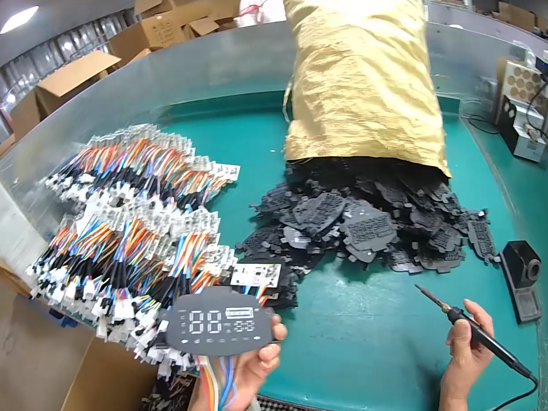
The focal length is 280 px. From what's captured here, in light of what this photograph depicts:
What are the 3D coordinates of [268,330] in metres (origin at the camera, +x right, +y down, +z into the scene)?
(-0.004, 0.125, 0.258)

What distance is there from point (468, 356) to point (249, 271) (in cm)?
33.9

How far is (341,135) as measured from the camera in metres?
0.515

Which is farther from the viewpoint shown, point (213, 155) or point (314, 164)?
point (213, 155)

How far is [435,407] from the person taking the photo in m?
0.264

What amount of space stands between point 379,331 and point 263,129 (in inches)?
39.91

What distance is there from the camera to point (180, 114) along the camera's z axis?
1.148 metres

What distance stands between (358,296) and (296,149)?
0.340 metres

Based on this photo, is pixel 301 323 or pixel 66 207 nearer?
pixel 301 323

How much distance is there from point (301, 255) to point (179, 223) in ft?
0.762

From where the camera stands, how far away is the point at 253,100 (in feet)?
3.890

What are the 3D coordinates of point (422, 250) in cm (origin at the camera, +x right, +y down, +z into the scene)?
(27.3, 7.4, 44.6)

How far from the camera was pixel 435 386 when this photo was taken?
0.288 meters

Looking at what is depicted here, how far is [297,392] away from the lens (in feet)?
1.071

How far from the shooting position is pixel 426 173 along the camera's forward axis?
582mm

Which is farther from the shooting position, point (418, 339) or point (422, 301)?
point (422, 301)

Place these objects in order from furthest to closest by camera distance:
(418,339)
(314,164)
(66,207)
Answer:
(66,207) > (314,164) > (418,339)

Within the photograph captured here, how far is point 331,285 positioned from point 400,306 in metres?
0.126

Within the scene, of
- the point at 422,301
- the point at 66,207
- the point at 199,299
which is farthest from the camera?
the point at 66,207

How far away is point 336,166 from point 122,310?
1.653 ft

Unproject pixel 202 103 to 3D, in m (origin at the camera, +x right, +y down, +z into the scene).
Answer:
(-0.312, -0.468, 1.164)

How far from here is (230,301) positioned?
0.260m

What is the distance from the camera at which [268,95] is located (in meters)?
1.201
